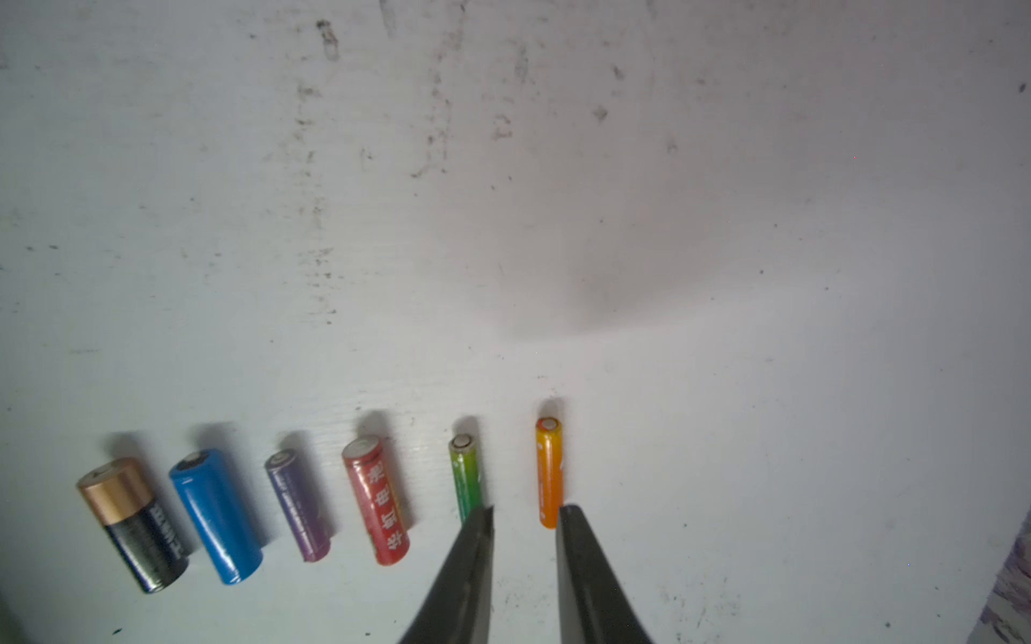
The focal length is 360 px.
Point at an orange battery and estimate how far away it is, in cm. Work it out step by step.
Pixel: (549, 474)
Endpoints: (548, 416), (552, 529)
Size in the image = sqrt((552 - 548)^2 + (529 - 416)^2) = 113 px
True size ≈ 4.6 cm
Distance from the camera = focal length * true size / size in the image = 360 * 4.6 / 113 = 14.7 cm
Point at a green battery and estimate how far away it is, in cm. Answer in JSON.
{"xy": [466, 474], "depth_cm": 13.5}
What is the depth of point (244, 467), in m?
0.14
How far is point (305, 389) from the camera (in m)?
0.13
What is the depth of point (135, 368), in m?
0.12
